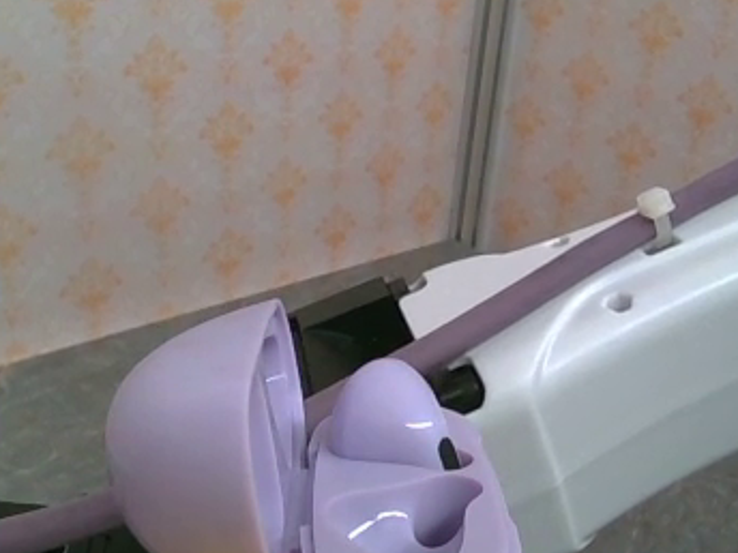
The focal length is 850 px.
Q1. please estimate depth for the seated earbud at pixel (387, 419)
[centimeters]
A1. 9.2cm.

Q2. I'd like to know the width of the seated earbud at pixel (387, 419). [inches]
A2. Just about 0.5in.

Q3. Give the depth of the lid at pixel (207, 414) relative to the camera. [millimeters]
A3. Roughly 70mm from the viewpoint.

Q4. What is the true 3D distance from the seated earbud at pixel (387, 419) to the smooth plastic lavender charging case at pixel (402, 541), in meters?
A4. It comes to 0.016m.

